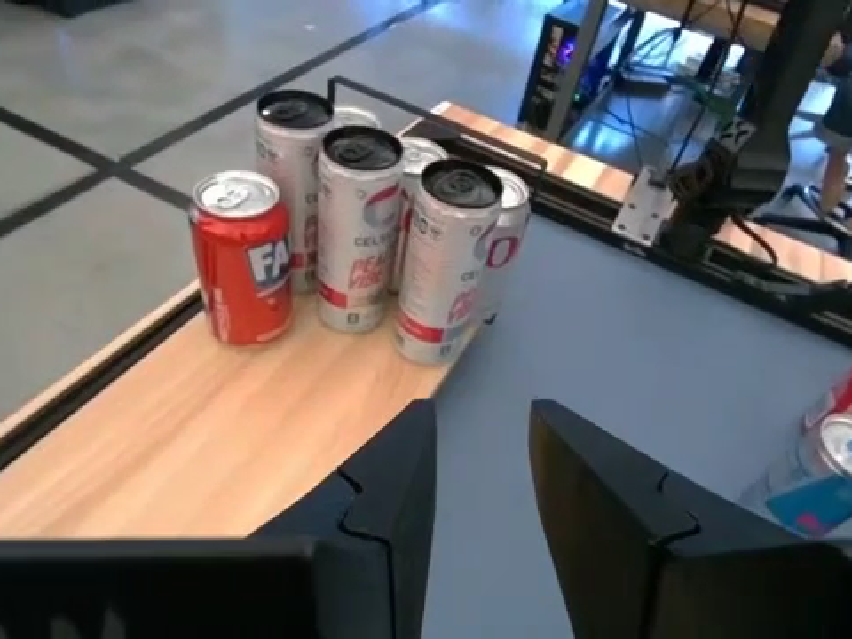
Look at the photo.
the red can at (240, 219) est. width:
0.065 metres
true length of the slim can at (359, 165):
0.165 metres
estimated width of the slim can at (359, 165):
0.056 metres
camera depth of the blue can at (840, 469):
0.350 metres
